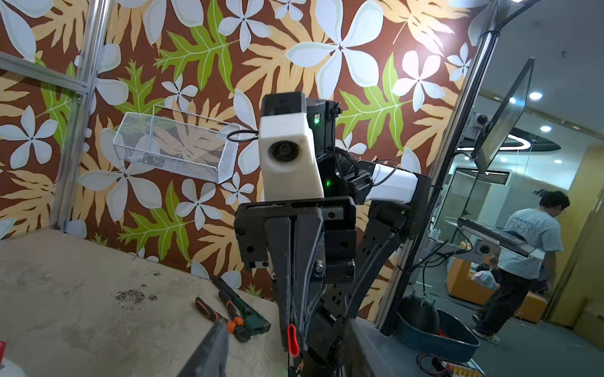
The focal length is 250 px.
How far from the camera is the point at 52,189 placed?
2.269 feet

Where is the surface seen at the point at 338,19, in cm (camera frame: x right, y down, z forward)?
(9.3, -41.9, 68.1)

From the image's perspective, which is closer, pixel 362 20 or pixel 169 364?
pixel 169 364

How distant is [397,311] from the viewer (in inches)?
29.46

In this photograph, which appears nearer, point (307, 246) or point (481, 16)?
point (307, 246)

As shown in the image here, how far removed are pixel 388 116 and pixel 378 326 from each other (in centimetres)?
57.1

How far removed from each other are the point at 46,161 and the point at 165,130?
12.56 inches

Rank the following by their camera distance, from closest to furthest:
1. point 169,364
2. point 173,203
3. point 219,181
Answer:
point 169,364
point 219,181
point 173,203

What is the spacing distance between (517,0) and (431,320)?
749 mm

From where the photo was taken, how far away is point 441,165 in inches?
27.85

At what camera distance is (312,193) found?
211 millimetres

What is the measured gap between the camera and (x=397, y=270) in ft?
2.41

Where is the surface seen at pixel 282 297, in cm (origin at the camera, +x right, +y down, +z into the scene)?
(-1.2, 6.2, 15.1)

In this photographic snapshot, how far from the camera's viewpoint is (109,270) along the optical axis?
59.4 centimetres

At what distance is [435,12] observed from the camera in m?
0.68

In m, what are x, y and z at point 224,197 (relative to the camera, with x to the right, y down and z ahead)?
(-0.235, 0.025, 0.749)

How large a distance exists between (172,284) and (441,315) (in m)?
0.81

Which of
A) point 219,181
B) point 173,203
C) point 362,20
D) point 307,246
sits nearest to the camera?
point 307,246

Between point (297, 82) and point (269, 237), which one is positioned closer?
point (269, 237)

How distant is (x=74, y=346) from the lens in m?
0.39

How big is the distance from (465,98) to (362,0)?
0.36m

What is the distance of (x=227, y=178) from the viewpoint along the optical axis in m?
0.69

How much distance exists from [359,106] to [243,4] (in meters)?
0.41
